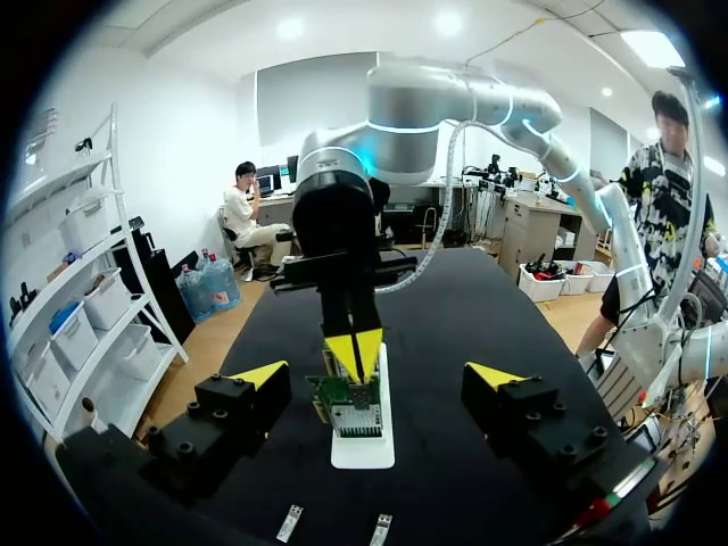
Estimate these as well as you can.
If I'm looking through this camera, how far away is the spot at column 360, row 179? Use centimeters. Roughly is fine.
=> 19
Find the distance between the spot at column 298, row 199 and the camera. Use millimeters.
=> 170
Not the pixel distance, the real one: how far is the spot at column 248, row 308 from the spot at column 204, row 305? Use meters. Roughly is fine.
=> 0.41
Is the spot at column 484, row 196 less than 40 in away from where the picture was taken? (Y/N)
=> N
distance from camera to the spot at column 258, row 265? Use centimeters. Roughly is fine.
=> 238
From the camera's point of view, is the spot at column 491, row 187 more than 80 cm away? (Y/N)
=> Y
